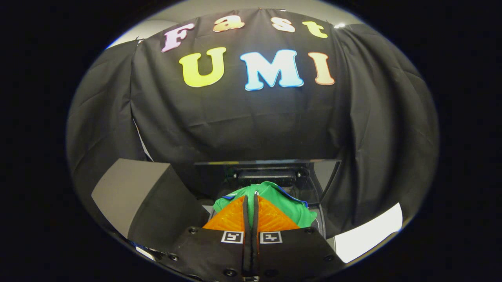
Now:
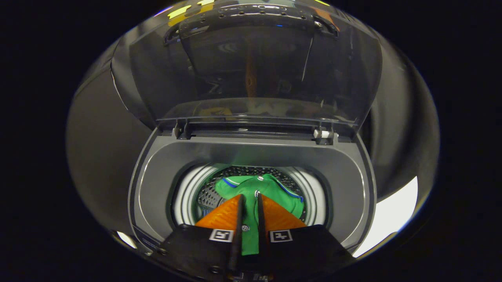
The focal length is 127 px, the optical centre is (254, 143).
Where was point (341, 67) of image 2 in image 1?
[309, 188]
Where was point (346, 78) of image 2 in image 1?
[311, 190]
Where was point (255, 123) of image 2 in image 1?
hidden
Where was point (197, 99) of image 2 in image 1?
hidden
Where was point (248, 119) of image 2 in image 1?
hidden
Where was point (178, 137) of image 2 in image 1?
hidden
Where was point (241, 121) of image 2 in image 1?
hidden
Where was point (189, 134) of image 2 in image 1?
hidden
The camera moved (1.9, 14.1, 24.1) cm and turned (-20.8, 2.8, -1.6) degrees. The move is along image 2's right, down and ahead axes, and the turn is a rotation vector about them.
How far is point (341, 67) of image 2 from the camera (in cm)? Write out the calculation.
Match in image 1: (309, 188)
Lens distortion: too large to triangulate
Depth ≈ 10.3 cm
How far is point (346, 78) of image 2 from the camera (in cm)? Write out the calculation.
Match in image 1: (311, 190)
Lens distortion: too large to triangulate
Depth ≈ 11.4 cm
